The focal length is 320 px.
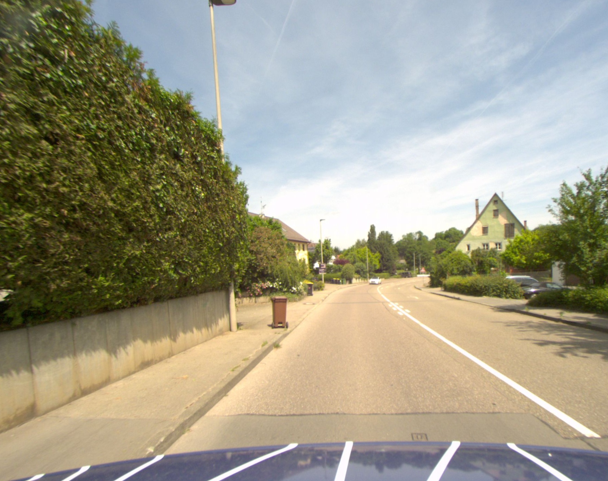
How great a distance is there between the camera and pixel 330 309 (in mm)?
16525

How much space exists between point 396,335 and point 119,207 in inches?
237

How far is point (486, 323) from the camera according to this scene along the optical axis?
817 cm

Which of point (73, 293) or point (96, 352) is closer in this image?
point (73, 293)

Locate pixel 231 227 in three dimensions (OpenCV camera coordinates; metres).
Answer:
(-1.61, -0.24, 7.74)

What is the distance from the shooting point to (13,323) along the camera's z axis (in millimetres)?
3394

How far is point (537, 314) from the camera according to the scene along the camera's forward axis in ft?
30.8

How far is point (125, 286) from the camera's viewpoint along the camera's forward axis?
4.69 m

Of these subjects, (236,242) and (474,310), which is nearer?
(236,242)

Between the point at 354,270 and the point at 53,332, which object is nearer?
the point at 53,332

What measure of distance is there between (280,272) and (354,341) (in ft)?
44.5

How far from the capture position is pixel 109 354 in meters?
4.52

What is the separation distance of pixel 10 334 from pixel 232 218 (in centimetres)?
499

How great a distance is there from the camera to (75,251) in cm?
380

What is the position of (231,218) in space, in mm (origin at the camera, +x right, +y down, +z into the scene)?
(-1615, -473, 7884)

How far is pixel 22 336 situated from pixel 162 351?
2271 millimetres

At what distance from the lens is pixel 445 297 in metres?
18.0

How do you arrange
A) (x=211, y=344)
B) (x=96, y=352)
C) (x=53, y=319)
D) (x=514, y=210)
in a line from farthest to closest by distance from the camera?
(x=514, y=210) > (x=211, y=344) > (x=96, y=352) > (x=53, y=319)

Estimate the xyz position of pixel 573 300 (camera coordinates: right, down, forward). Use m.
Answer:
(9.58, 2.04, 9.74)

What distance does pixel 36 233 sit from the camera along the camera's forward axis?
341 cm

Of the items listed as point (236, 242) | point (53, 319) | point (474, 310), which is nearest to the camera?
point (53, 319)

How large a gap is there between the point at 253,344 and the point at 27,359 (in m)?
4.50

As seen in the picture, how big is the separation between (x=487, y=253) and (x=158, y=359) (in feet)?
120
